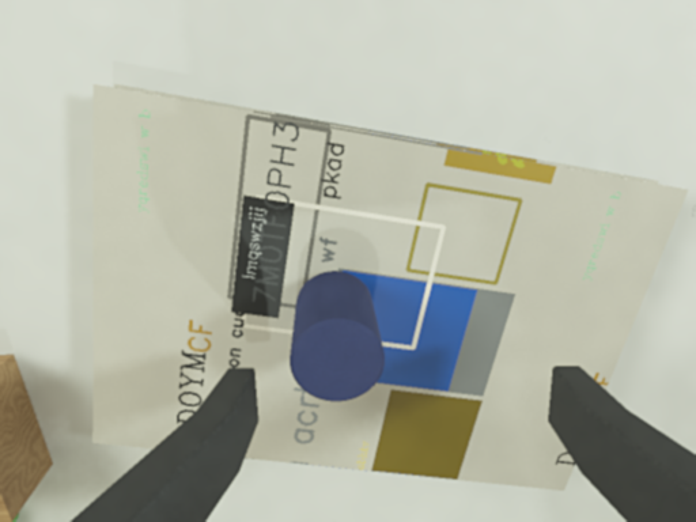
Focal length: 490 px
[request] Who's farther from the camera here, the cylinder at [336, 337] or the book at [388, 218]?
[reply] The book
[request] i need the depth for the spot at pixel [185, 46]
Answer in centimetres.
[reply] Approx. 16.1 centimetres
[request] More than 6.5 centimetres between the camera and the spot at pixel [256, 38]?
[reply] Yes
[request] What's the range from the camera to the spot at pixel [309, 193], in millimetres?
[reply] Approx. 162 millimetres
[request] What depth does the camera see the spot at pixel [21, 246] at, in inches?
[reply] Approx. 7.1 inches
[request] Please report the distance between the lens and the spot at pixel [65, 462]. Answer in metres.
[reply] Approx. 0.215 metres
